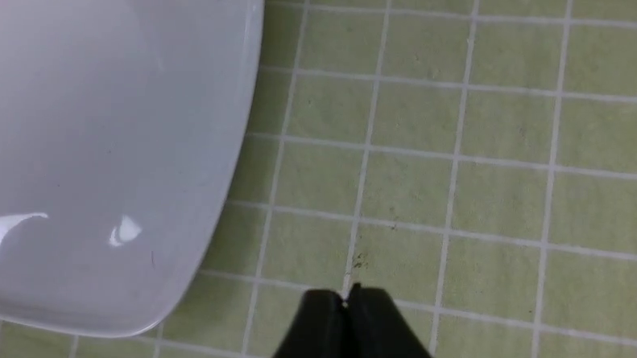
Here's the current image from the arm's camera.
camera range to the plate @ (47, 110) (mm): 428
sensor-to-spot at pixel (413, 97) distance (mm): 386
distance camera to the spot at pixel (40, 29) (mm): 440
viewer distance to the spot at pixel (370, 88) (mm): 392
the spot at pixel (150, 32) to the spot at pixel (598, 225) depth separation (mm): 70
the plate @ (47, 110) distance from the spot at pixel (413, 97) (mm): 213
